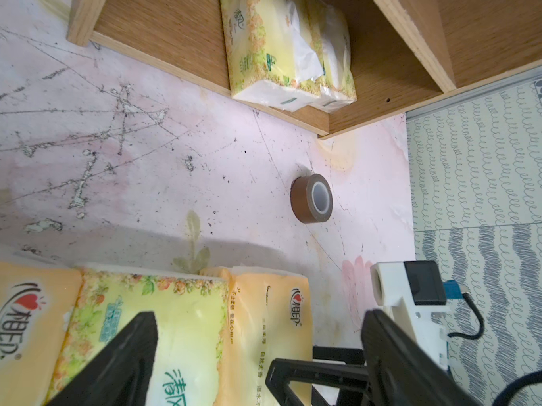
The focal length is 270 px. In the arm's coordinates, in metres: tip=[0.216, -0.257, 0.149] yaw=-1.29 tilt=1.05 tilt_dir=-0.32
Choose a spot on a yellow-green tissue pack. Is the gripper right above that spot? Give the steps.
Yellow-green tissue pack: pixel (273, 61)
Where the gripper would land: (159, 306)
Error right in the picture ~ 0.075 m
Error up in the picture ~ 0.189 m
Picture right, in the arm's axes = (cos(yaw), sin(yaw)) = (cos(-1.29), sin(-1.29)) = (0.277, -0.961)
Picture up, in the arm's axes = (-sin(yaw), cos(yaw)) = (0.961, 0.277)
Move = error right * picture right + error up * picture up = 0.075 * (0.277, -0.961) + 0.189 * (0.961, 0.277) = (0.202, -0.020) m
New position = tip + move = (0.216, -0.257) + (0.202, -0.020) = (0.418, -0.277) m
Distance to move = sqrt(0.202**2 + (-0.020)**2) = 0.203 m
Lined up (within 0.02 m)? 0.203 >= 0.02, so no
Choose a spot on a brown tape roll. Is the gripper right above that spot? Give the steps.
Brown tape roll: pixel (310, 195)
Where the gripper would land: (159, 306)
Error right in the picture ~ 0.187 m
Error up in the picture ~ 0.099 m
Picture right, in the arm's axes = (cos(yaw), sin(yaw)) = (cos(-1.29), sin(-1.29)) = (0.277, -0.961)
Picture up, in the arm's axes = (-sin(yaw), cos(yaw)) = (0.961, 0.277)
Move = error right * picture right + error up * picture up = 0.187 * (0.277, -0.961) + 0.099 * (0.961, 0.277) = (0.147, -0.152) m
New position = tip + move = (0.216, -0.257) + (0.147, -0.152) = (0.363, -0.409) m
Distance to move = sqrt(0.147**2 + (-0.152)**2) = 0.211 m
Lined up (within 0.02 m)? 0.211 >= 0.02, so no
